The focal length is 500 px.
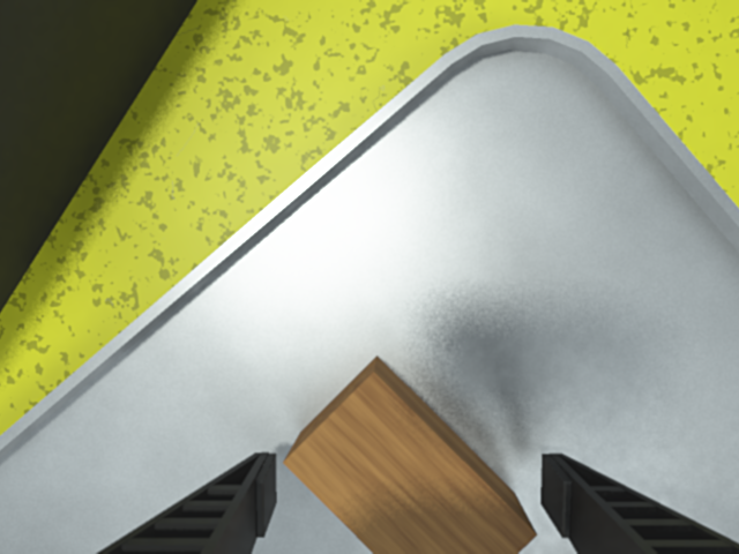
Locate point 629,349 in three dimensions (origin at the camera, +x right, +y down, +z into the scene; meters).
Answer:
(0.074, 0.021, 0.143)

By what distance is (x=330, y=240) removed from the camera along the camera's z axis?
0.481 ft

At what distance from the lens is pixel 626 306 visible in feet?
0.468

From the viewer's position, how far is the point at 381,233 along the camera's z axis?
0.146 m

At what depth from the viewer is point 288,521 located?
0.149 metres

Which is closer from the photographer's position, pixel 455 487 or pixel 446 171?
pixel 455 487

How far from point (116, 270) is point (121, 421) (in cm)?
4.6

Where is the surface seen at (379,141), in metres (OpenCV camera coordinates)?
(0.003, -0.039, 0.145)

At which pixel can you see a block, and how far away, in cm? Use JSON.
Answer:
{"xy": [404, 474], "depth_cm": 12.3}

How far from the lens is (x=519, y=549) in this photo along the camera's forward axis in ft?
0.401

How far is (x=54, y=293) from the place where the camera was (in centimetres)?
15.4

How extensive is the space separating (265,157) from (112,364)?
0.077m

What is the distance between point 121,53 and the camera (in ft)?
0.445

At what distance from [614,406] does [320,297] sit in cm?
9.0

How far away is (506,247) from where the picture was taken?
0.144m

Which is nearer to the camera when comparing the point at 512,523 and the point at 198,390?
the point at 512,523

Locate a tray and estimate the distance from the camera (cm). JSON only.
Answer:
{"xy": [485, 307], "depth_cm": 14.5}
